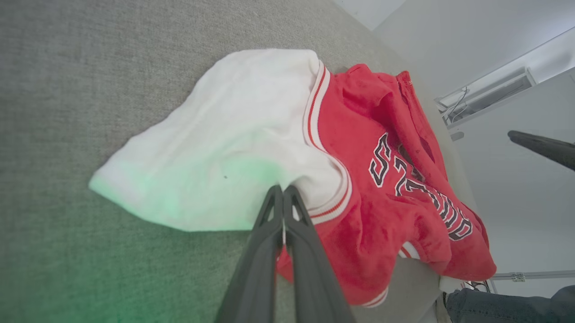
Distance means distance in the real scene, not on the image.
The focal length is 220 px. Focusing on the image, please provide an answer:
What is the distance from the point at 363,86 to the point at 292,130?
0.366 feet

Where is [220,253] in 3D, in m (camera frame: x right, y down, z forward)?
(-0.030, 0.045, 0.099)

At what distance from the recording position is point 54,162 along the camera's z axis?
0.247 ft

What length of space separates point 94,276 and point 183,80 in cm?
9.0

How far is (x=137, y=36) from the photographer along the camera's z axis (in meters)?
0.105

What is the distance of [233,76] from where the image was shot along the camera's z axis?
0.127m

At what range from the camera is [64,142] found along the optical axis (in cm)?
7.9

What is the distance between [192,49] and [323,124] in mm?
100

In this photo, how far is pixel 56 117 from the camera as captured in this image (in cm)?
7.9

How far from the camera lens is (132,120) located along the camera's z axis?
0.093 meters

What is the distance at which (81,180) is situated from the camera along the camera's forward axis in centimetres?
7.8

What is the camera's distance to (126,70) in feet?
0.320

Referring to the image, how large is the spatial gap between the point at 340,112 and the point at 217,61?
4.28 inches

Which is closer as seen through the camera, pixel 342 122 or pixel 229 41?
pixel 229 41

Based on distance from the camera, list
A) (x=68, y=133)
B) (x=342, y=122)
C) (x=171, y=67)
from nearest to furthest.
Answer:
1. (x=68, y=133)
2. (x=171, y=67)
3. (x=342, y=122)

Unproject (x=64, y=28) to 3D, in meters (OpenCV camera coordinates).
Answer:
(-0.095, -0.055, 0.089)

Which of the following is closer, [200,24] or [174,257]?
[174,257]
